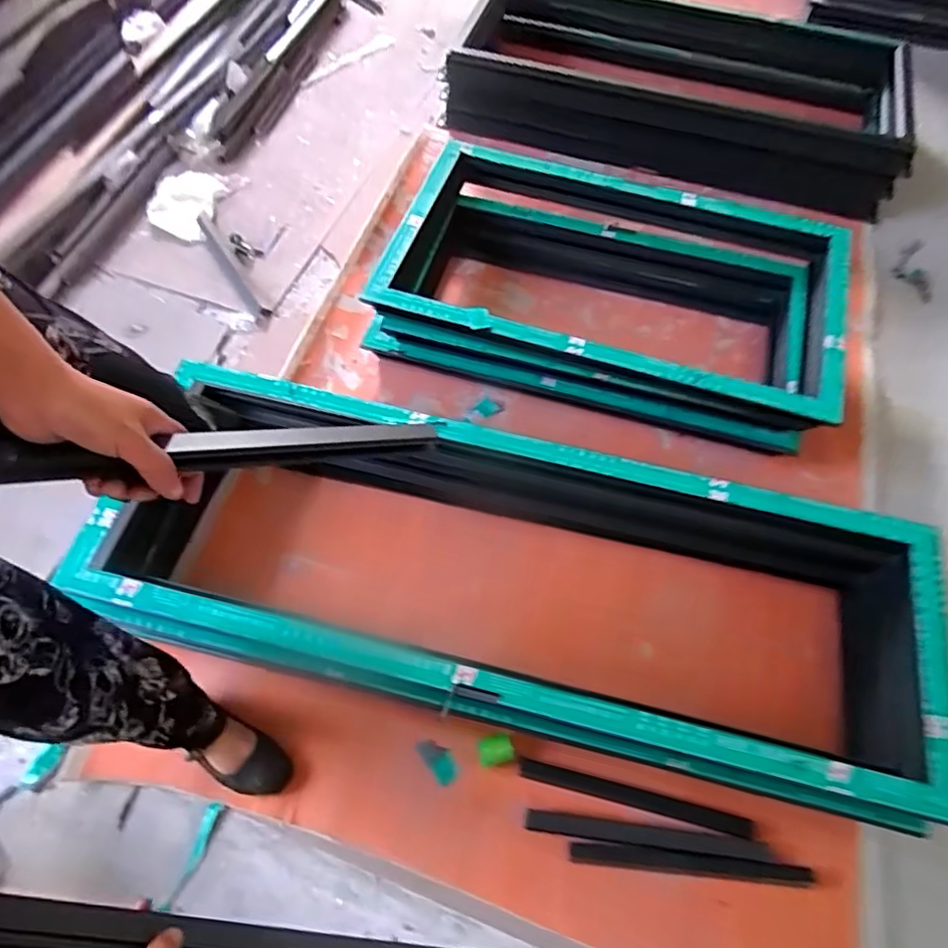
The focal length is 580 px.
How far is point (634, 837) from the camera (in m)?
0.941
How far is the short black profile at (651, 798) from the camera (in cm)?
97.4
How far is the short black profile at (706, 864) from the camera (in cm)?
92.7
